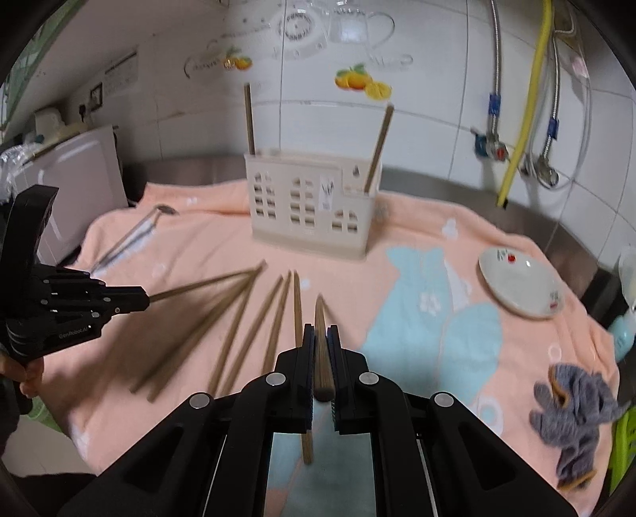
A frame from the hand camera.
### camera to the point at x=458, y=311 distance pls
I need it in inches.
About 11.4 inches from the camera.

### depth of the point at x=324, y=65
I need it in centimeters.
About 31.7 centimeters.

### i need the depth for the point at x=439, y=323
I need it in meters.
Maybe 0.274 meters.

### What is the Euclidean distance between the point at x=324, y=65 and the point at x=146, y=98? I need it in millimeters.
They're about 447 millimeters apart.

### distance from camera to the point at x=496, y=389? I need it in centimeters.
It's 19.2 centimeters away.

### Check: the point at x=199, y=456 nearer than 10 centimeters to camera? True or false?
True.

